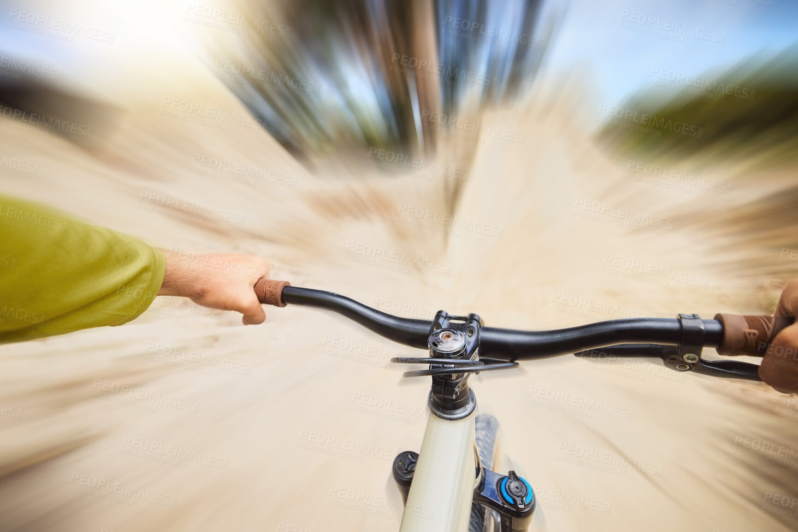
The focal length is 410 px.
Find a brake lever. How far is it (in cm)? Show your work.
Position in the image: (677, 359)
Edges: (574, 353), (757, 372)
Apparent size = √((757 − 574)² + (372 − 353)²) = 184 px
True size ≈ 18.8 cm
Distance from the camera = focal length × true size ÷ apparent size = 410 × 18.8 ÷ 184 = 41.9 cm
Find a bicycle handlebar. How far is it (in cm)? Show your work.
Position in the image: (494, 336)
Edges: (261, 301), (718, 346)
Apparent size = √((718 − 261)² + (346 − 301)²) = 459 px
True size ≈ 48.9 cm
Distance from the camera = focal length × true size ÷ apparent size = 410 × 48.9 ÷ 459 = 43.7 cm
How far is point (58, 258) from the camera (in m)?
0.525
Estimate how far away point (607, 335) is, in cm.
40.7
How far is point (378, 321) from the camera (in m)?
0.491
